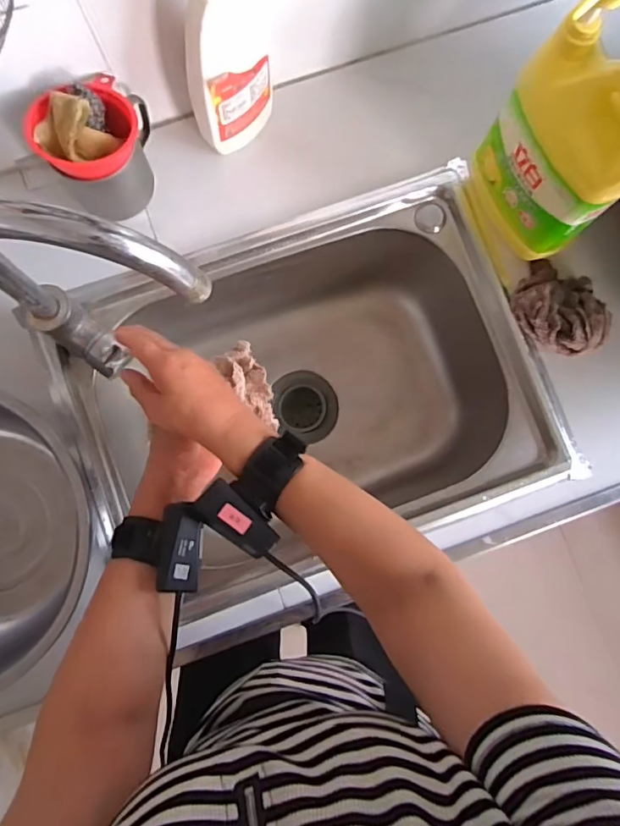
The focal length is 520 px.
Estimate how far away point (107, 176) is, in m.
0.504
